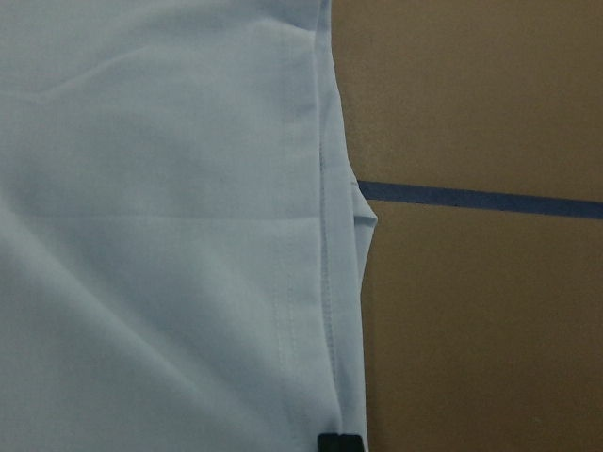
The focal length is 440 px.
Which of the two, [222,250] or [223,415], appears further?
[222,250]

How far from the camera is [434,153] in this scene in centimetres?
23.0

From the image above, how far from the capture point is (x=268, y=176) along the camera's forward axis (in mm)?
210

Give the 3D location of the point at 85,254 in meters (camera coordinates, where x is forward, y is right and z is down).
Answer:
(0.181, -0.090, 0.013)

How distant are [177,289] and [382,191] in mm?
108

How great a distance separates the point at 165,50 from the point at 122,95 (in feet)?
0.12

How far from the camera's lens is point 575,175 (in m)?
0.24

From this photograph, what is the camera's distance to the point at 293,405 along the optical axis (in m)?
0.17

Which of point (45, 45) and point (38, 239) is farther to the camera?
point (45, 45)

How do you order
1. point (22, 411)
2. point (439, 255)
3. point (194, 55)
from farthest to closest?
point (194, 55)
point (439, 255)
point (22, 411)

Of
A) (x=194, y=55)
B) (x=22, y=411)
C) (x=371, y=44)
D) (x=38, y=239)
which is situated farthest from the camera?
(x=371, y=44)

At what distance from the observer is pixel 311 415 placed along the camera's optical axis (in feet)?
0.55

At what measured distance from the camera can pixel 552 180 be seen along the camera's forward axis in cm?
23.4

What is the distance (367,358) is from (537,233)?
0.363 feet

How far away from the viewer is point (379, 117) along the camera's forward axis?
0.769ft

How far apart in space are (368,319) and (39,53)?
209 mm

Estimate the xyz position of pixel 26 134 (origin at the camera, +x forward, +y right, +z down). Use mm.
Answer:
(200, -127, -42)

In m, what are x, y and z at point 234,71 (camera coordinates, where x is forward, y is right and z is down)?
(0.232, -0.037, -0.082)

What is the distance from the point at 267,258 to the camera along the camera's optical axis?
7.58 inches

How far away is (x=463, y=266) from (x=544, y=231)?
0.167ft

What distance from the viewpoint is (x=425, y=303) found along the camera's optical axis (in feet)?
0.65

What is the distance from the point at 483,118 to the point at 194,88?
6.25 inches

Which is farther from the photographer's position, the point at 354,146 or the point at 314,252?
the point at 354,146
